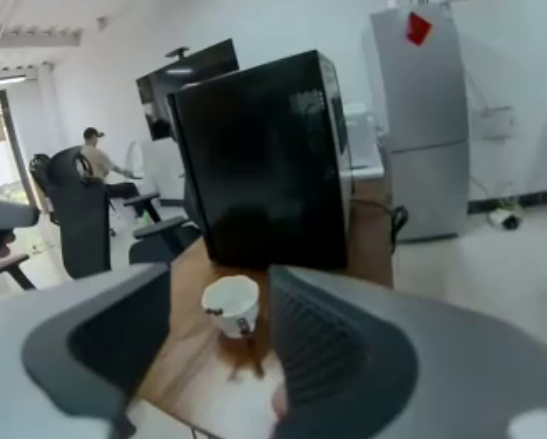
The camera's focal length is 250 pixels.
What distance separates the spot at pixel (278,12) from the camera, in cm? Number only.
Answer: 170
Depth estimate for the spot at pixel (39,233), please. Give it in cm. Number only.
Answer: 318
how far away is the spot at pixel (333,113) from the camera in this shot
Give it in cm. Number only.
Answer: 47
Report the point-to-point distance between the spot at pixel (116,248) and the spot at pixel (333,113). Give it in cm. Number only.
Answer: 293
